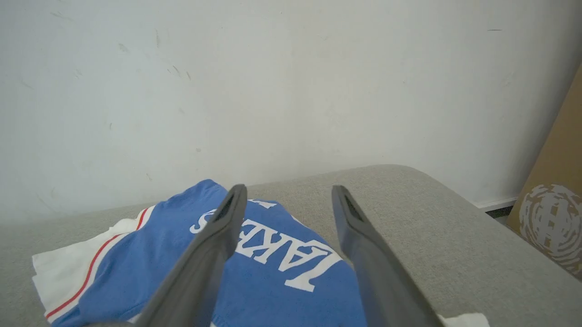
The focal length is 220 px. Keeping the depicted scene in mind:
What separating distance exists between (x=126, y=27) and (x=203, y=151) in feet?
0.834

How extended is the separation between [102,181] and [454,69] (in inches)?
32.13

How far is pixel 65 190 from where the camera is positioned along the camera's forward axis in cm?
49.2

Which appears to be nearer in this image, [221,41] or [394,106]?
[221,41]

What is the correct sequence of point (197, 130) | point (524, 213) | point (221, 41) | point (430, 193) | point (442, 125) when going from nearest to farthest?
1. point (430, 193)
2. point (221, 41)
3. point (197, 130)
4. point (442, 125)
5. point (524, 213)

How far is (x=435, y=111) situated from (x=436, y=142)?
0.086 meters

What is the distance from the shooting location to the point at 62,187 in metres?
0.489

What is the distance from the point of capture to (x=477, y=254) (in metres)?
0.240

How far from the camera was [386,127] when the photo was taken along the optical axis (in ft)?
1.706

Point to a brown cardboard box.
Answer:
(554,205)

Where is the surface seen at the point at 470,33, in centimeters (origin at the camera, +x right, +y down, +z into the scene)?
(37.9, -26.9, 44.4)

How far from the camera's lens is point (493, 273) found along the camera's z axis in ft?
0.713

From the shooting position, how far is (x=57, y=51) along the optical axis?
370 mm

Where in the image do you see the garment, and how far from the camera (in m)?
[273, 268], 0.205 m

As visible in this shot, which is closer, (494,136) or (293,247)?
(293,247)

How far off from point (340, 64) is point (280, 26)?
0.443ft

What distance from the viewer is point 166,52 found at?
1.293ft

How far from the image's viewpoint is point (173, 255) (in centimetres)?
21.9

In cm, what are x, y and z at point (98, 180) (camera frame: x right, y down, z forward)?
(-42.0, 3.9, 49.1)
